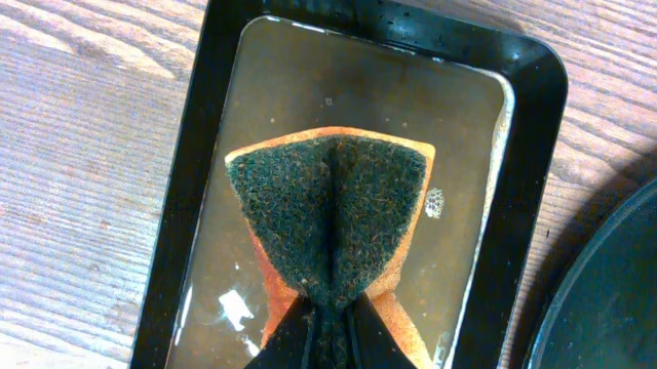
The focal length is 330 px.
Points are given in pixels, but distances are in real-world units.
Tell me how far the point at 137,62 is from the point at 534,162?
235mm

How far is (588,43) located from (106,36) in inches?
11.75

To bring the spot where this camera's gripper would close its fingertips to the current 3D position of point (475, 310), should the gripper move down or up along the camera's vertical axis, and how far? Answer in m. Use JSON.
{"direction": "down", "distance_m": 0.042}

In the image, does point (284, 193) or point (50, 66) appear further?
point (50, 66)

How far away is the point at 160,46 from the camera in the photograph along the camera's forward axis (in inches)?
7.77

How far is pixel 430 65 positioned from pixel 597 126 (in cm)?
11.9

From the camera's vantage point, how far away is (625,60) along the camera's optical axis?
0.698ft

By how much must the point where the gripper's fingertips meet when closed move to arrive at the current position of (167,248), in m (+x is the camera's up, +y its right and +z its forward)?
(0.001, -0.083, 0.075)

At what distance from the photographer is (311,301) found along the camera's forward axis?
0.258 feet

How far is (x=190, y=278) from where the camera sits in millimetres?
199

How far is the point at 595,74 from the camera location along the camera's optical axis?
0.696ft

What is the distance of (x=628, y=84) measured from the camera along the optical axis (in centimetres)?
21.3

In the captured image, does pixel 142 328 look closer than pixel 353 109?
Yes

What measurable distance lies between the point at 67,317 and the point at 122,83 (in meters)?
0.146

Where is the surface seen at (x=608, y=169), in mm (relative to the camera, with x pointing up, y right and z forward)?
(10, 181, 215)

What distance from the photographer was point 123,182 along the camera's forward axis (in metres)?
0.199

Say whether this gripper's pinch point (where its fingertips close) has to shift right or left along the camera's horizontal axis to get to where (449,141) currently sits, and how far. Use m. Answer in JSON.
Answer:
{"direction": "right", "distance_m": 0.073}

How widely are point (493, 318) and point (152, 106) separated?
232mm

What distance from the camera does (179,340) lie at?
0.658 feet

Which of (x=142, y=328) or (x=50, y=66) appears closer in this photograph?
(x=142, y=328)

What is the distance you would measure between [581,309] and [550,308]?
0.036 metres

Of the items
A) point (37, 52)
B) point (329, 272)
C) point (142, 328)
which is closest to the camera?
point (329, 272)

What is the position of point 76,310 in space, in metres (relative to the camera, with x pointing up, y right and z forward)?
(-0.076, -0.155, 0.201)

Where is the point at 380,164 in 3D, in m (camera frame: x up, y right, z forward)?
(0.006, 0.014, 0.093)

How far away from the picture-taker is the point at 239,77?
19.6 centimetres

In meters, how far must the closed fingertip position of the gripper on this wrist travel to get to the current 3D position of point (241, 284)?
0.122

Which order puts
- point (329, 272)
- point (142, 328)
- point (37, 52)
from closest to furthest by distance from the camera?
point (329, 272), point (142, 328), point (37, 52)
